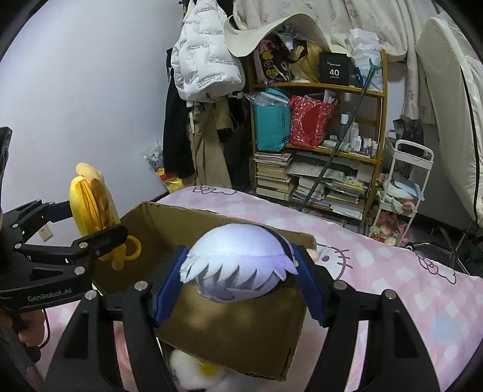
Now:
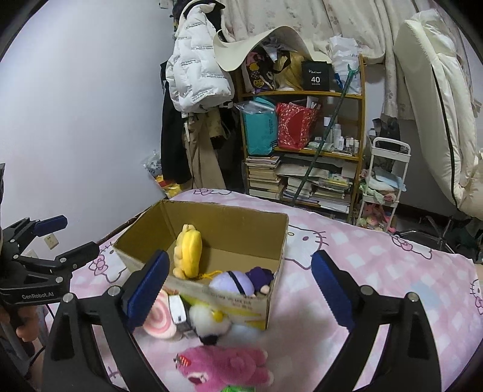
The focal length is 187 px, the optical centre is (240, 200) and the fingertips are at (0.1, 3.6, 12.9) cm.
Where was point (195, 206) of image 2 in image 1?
[185, 213]
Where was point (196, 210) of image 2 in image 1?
[187, 219]
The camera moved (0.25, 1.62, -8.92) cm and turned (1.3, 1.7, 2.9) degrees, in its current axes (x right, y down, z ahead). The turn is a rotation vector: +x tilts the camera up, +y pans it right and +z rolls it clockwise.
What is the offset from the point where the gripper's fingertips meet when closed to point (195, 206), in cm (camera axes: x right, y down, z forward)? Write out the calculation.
Same point in image 1: (185, 213)
Lens distortion: small
Corrected for the turn = (185, 213) rotated by (-1.3, -1.7, -2.9) degrees = (180, 220)
Disparity in x = 180 - 195 = -15 px
Pixels from centre = 180 - 240 = -60 px
Depth = (focal length × move right - pixels from centre × move ahead) / disparity = (187 × 0.25 - (-60) × (-8.92)) / (-15) = (46.75 - 535.2) / (-15) = -488.45 / (-15) = 32.6 cm
Right of the camera ≈ -8.0 cm
Down from the camera ≈ 1.0 cm
From the fingertips = (right, down, depth) - fingertips = (-8.0, 1.0, 32.6) - (0.1, 3.6, 12.9) = (-8.1, -2.6, 19.7) cm
If I closed now, would that point be between the fingertips? no
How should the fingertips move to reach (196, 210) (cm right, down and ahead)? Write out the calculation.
Same point in image 1: (187, 219)
Lens distortion: small
Corrected for the turn = (187, 219) rotated by (-1.3, -1.7, -2.9) degrees = (182, 226)
Disparity in y = 226 - 210 = 16 px
Pixels from centre = 226 - 200 = 26 px
Depth = (focal length × move down - pixels from centre × move ahead) / disparity = (187 × 1.62 - 26 × (-8.92)) / 16 = (302.94 - (-231.92)) / 16 = 534.86 / 16 = 33.4 cm
Right of the camera ≈ -8.1 cm
Down from the camera ≈ 1.9 cm
From the fingertips = (right, down, depth) - fingertips = (-8.1, 1.9, 33.4) - (0.1, 3.6, 12.9) = (-8.2, -1.7, 20.5) cm
If I closed now, would that point be between the fingertips? no
